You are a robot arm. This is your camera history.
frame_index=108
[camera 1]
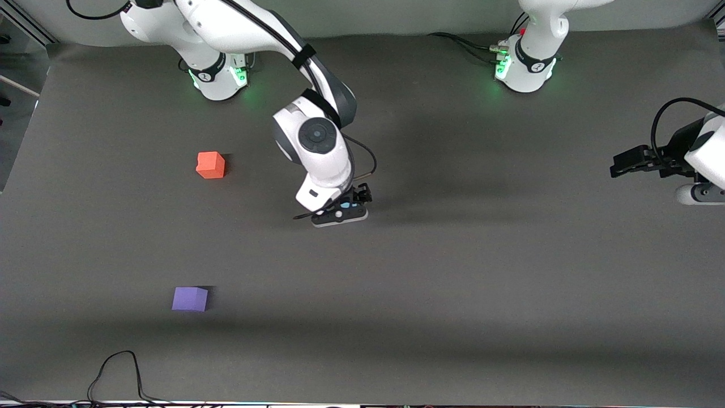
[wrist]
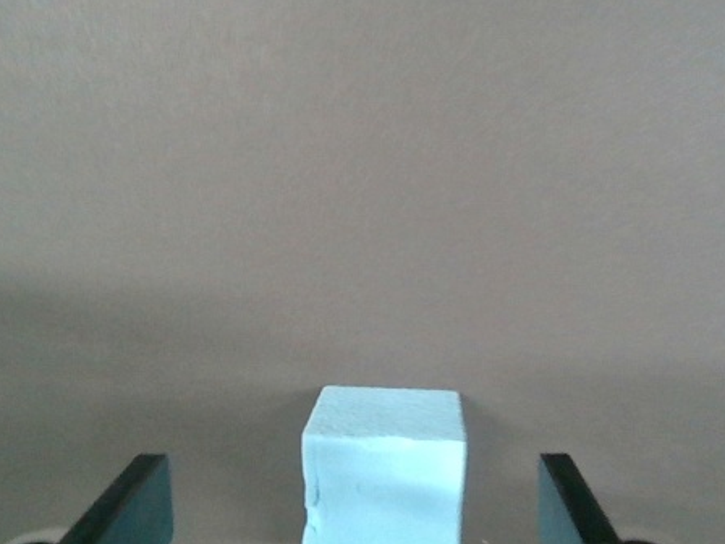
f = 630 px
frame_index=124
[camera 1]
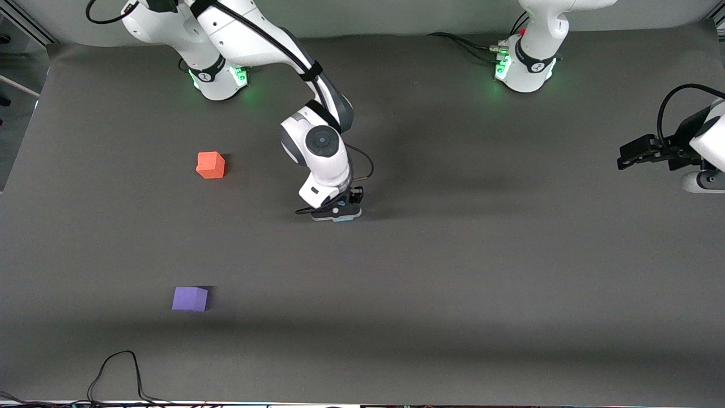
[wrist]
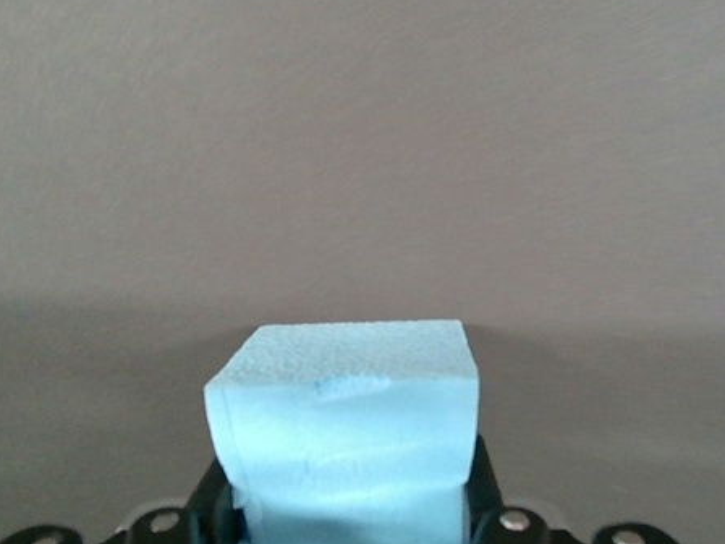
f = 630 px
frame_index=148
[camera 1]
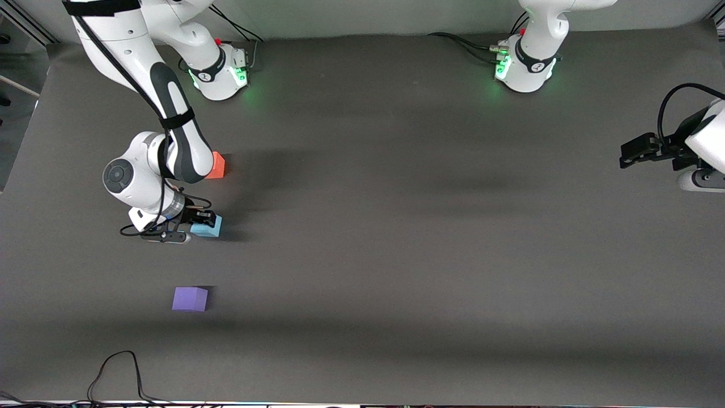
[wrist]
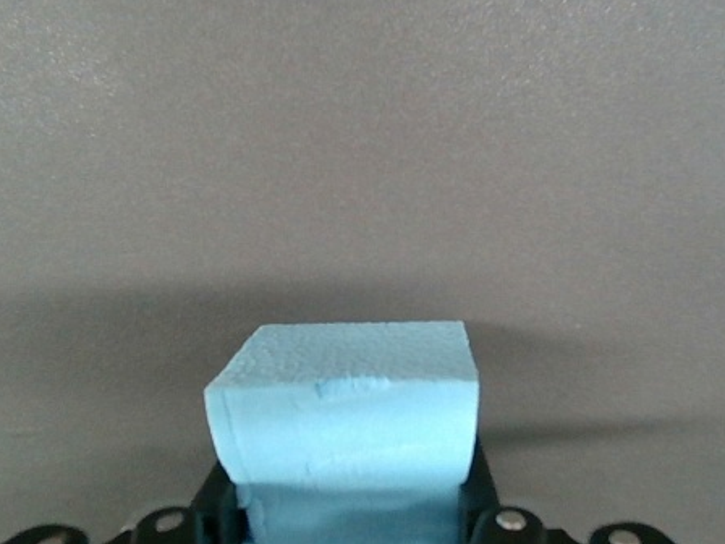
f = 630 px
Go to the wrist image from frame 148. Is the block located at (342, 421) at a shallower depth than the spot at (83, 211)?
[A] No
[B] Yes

B

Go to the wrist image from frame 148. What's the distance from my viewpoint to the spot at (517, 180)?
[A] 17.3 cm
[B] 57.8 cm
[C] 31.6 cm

A

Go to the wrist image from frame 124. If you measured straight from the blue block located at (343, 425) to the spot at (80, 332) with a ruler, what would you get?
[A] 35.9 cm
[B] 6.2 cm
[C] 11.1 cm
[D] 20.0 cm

C

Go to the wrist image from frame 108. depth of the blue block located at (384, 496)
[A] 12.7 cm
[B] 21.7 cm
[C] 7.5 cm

B

